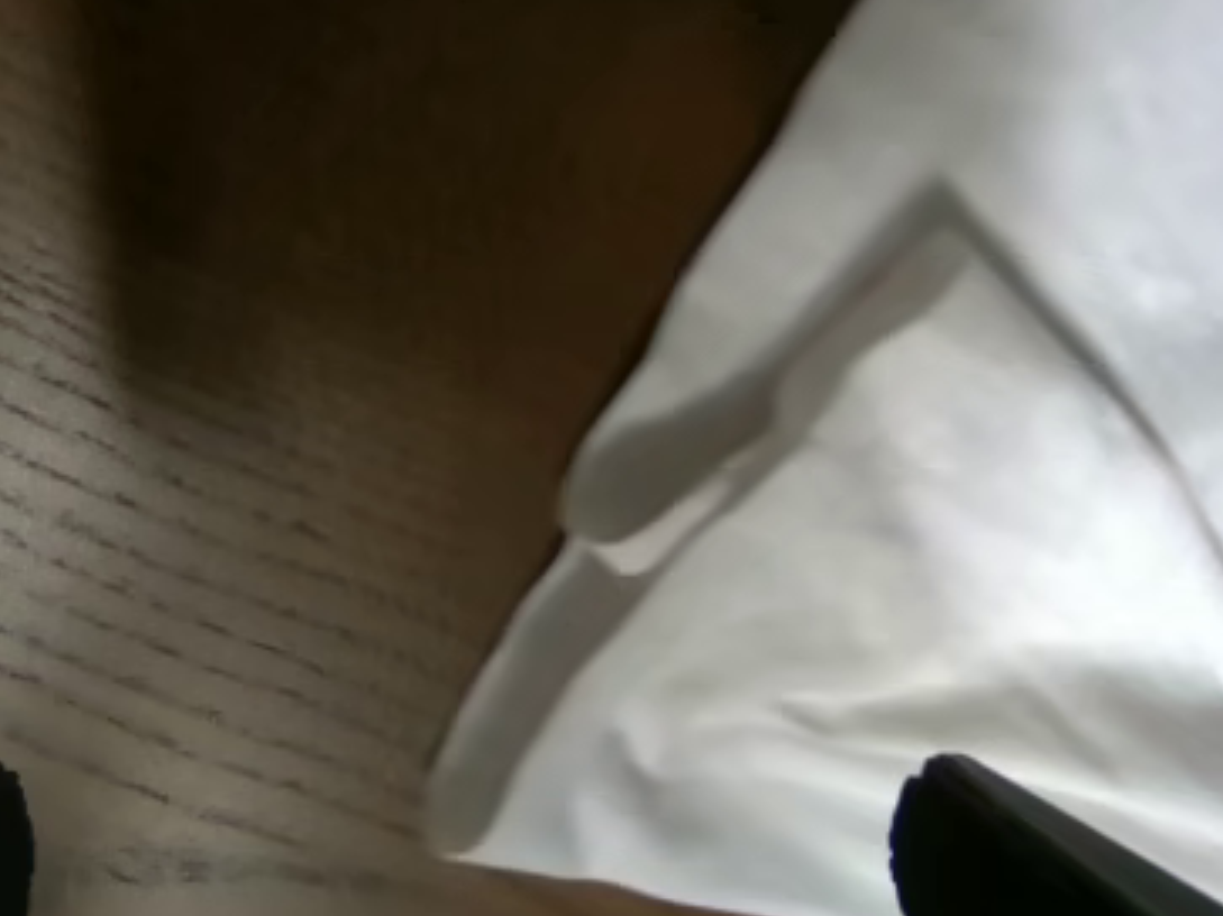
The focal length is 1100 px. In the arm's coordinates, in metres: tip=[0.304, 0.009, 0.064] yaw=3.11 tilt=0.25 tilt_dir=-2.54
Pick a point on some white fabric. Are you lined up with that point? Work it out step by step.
White fabric: at (1052, 493)
Going straight down, the gripper lands at: (359, 499)
Error right in the picture ≈ 0.120 m
Error up in the picture ≈ -0.005 m
Picture right, in the arm's axes = (cos(yaw), sin(yaw)) = (cos(3.11), sin(3.11)) = (-1.000, 0.032)
Picture up, in the arm's axes = (-sin(yaw), cos(yaw)) = (-0.032, -1.000)
Move = error right * picture right + error up * picture up = 0.120 * (-1.000, 0.032) + (-0.005) * (-0.032, -1.000) = (-0.120, 0.009) m
New position = tip + move = (0.304, 0.009) + (-0.120, 0.009) = (0.184, 0.018) m
Distance to move = sqrt((-0.120)^2 + 0.009^2) = 0.120 m
Lined up (within 0.02 m)? 0.120 >= 0.02, so no
